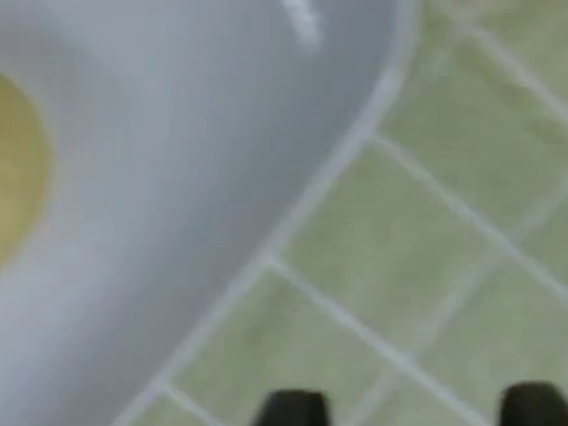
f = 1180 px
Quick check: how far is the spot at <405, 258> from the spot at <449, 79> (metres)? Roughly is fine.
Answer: Roughly 0.05 m in a straight line.
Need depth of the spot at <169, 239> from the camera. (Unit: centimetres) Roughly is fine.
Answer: 28 cm.
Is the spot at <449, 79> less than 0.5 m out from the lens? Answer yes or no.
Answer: yes
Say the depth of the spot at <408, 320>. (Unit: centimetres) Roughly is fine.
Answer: It's about 30 cm away.
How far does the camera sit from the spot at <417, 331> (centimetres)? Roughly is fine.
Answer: That's 30 cm.
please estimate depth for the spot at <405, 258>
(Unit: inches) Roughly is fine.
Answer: It's about 12 in away.
